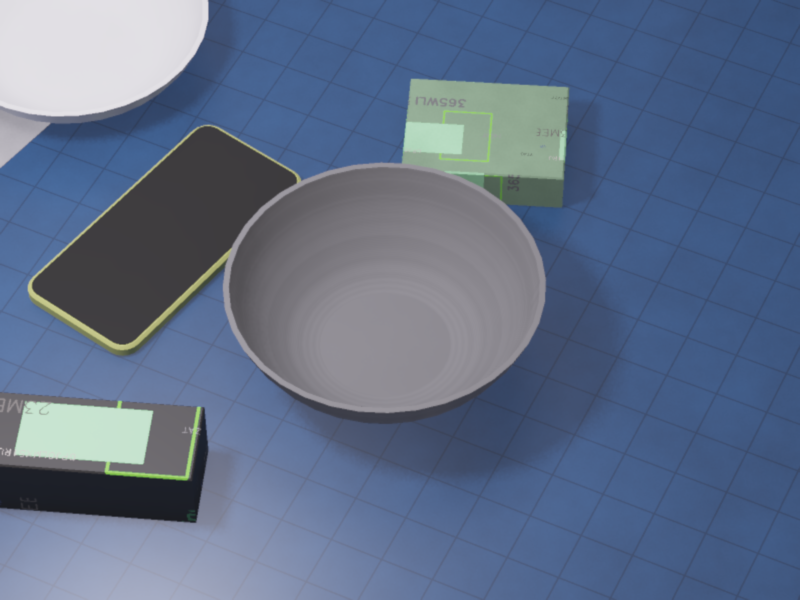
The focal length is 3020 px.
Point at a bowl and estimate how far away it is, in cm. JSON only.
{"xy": [384, 291], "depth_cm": 160.7}
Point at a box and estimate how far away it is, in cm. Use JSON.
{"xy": [491, 136], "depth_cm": 164.9}
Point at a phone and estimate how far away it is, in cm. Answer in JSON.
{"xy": [159, 241], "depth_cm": 162.5}
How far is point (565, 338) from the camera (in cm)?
159.2
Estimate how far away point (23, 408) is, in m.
1.517
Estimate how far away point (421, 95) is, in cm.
166.8
